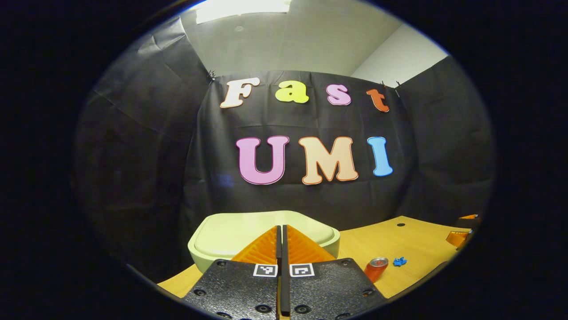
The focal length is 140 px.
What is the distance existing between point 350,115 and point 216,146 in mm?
867

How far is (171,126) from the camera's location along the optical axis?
524mm

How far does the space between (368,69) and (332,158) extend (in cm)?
168.1

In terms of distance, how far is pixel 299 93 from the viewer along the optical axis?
0.826 metres

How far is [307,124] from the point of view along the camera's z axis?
0.785 meters

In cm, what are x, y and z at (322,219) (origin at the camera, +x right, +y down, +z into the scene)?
(21.5, 36.0, 69.1)

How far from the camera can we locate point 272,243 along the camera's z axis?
11.0cm

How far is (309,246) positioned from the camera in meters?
0.101

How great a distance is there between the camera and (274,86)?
838 mm

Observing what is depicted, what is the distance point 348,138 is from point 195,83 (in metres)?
1.070

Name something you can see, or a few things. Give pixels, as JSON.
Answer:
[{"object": "pale green bin", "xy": [248, 238]}, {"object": "blue crumpled paper", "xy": [400, 261]}, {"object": "red pop can", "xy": [376, 268]}]

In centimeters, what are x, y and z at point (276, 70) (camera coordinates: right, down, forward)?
(-5.8, -79.6, 87.4)

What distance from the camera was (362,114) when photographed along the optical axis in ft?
2.603

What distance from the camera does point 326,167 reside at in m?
0.734

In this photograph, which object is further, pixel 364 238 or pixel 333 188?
pixel 333 188

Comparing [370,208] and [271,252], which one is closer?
[271,252]

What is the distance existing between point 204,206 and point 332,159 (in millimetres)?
792
